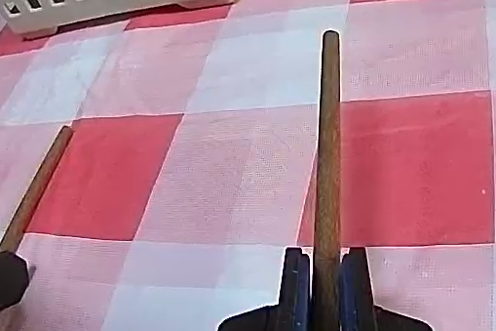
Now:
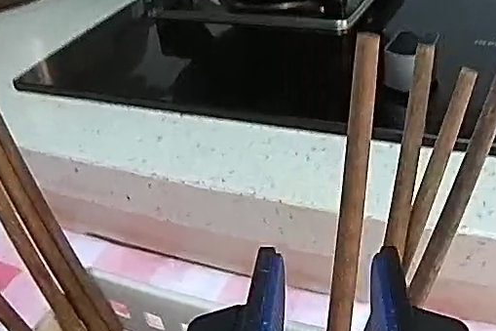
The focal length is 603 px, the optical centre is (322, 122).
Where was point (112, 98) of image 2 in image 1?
out of view
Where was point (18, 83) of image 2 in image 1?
out of view
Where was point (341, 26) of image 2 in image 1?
out of view
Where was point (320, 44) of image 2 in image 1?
out of view
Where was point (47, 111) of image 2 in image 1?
out of view
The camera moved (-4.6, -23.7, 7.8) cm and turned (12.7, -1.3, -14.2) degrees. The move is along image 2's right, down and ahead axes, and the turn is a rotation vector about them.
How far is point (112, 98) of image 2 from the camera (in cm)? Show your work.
Match in image 1: out of view, so can't triangulate
Estimated depth ≈ 45.8 cm
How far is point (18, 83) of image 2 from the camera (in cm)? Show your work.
Match in image 1: out of view, so can't triangulate
Estimated depth ≈ 49.1 cm
